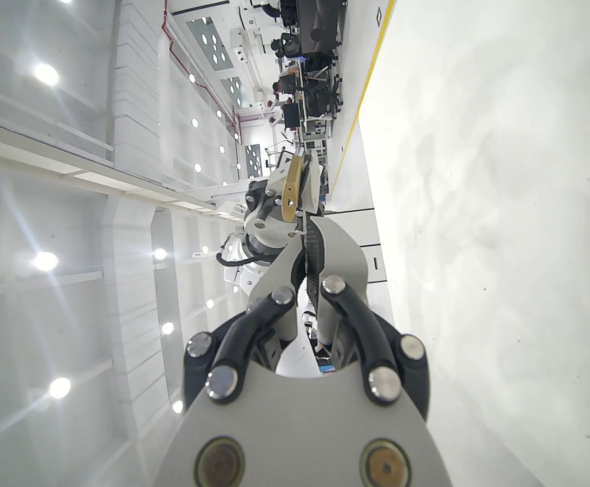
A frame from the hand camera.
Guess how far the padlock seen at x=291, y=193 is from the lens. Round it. 0.2 m
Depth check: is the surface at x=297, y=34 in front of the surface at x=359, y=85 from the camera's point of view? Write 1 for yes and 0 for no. 0
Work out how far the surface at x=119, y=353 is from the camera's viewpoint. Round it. 2.4 m
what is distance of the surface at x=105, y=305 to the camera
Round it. 2.4 m
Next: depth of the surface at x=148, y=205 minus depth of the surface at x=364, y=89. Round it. 0.5 m
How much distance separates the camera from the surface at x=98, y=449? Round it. 2.1 m
